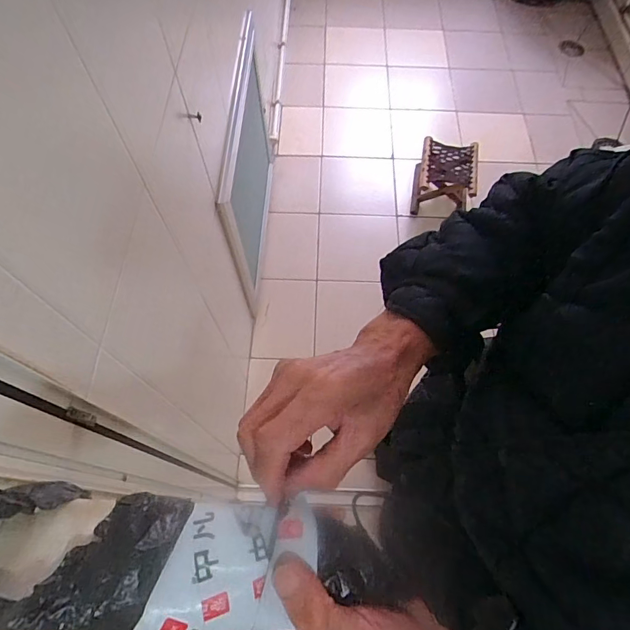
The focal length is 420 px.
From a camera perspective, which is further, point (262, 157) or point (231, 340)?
point (262, 157)

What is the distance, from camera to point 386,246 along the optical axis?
1723 millimetres

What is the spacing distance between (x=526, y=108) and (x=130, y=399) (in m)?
2.267

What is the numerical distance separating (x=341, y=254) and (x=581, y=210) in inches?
54.59

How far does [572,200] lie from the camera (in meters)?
0.320

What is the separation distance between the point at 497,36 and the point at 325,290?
5.759 feet

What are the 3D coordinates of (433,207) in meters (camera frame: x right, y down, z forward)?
(0.506, -0.461, 1.802)

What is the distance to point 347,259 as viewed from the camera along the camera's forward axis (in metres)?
1.678

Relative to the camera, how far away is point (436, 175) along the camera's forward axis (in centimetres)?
171.0

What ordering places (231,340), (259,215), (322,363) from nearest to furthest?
1. (322,363)
2. (231,340)
3. (259,215)

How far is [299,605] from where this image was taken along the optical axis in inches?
9.06

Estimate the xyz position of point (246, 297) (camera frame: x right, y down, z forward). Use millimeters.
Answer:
(-251, -64, 1542)

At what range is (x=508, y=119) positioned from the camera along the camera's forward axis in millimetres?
2062

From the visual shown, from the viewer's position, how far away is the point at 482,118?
208.0cm

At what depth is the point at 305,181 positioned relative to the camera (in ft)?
6.731

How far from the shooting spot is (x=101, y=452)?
0.505 metres

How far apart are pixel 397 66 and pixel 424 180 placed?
0.943 meters

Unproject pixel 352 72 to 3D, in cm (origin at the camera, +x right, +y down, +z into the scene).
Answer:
(20.1, -128.0, 223.7)

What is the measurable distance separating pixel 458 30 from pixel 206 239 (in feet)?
6.397

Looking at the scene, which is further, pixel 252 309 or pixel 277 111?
pixel 277 111

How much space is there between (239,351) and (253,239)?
0.697 m

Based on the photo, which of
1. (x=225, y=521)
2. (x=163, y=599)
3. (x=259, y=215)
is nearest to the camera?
(x=163, y=599)

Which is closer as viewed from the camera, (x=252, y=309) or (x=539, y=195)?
(x=539, y=195)
